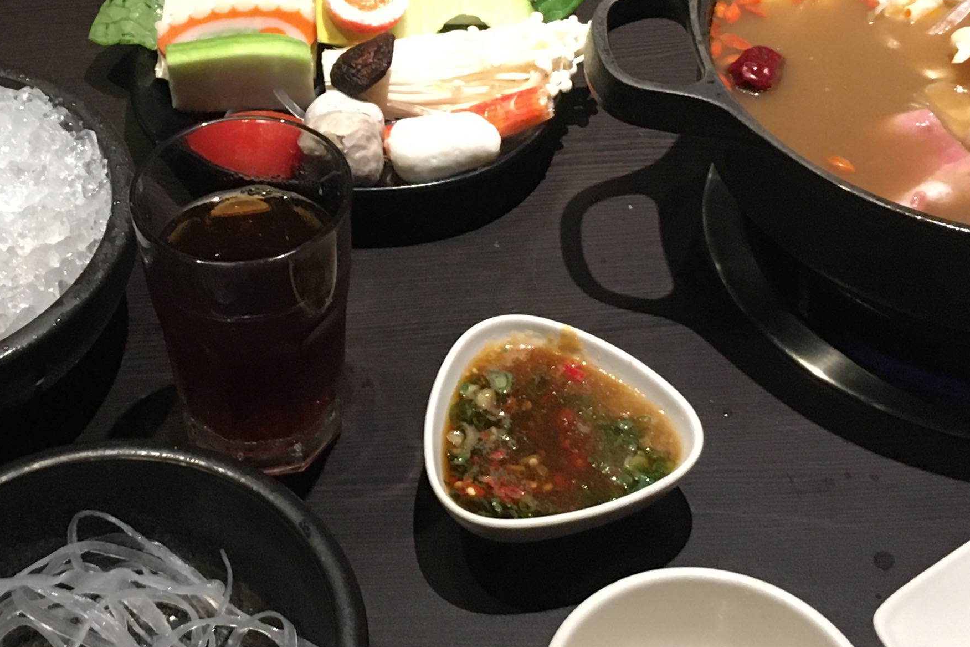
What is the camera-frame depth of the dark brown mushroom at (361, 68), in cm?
78.7
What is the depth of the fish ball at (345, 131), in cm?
77.9
